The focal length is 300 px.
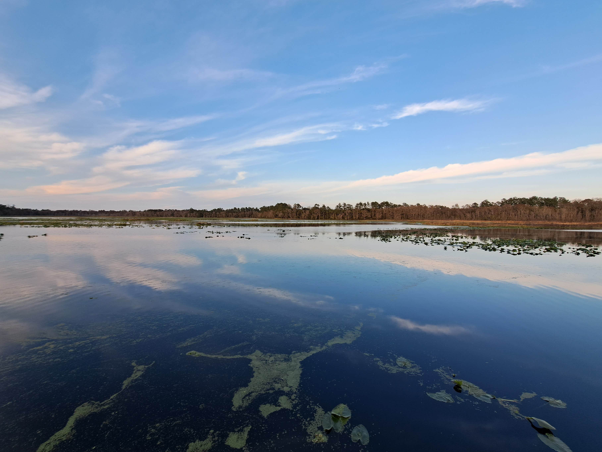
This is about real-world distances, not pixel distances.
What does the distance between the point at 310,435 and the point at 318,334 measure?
3.29 m

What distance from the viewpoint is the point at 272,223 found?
78.7m

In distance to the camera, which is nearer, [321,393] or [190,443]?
[190,443]

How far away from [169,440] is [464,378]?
15.9ft

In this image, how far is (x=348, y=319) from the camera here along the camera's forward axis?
813 cm

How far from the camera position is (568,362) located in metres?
5.87

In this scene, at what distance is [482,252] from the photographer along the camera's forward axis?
896 inches

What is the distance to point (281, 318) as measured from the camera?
821cm

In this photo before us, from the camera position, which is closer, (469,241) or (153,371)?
(153,371)

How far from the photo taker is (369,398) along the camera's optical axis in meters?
4.62

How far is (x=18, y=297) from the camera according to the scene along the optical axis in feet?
31.1

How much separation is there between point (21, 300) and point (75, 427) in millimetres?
7948

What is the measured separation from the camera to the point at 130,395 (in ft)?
14.9

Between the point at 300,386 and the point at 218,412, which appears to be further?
the point at 300,386

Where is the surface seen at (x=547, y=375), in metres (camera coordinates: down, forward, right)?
(2.74, 5.40, 4.48)

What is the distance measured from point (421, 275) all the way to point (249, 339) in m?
9.86

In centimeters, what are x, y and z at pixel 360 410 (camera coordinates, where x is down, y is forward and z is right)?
(272, 430, 87)

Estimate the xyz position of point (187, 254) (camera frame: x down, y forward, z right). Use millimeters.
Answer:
(1997, 19917, -7710)

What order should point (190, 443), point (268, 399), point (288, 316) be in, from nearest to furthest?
point (190, 443), point (268, 399), point (288, 316)

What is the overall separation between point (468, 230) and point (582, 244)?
88.0 ft

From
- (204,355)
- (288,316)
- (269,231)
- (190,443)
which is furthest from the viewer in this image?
(269,231)

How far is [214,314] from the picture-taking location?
8.33 meters

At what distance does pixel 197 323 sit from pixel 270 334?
2044mm
